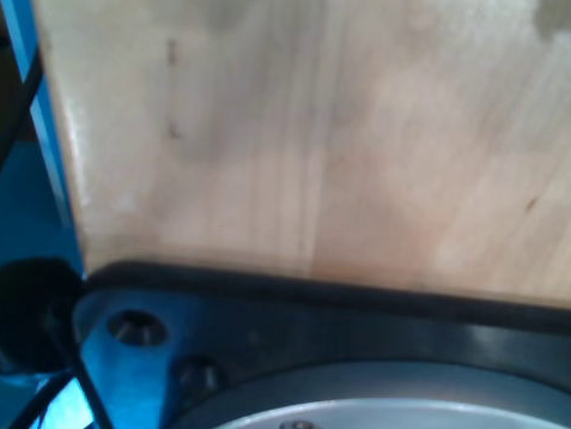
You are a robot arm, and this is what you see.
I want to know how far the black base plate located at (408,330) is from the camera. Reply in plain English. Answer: The black base plate located at (408,330) is at a depth of 13.5cm.
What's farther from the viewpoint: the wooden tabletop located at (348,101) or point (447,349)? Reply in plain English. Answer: Comparing point (447,349) and the wooden tabletop located at (348,101), the more distant object is point (447,349).
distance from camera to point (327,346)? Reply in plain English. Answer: The estimated depth of point (327,346) from the camera is 14.0cm.
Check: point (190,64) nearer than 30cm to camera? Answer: Yes.
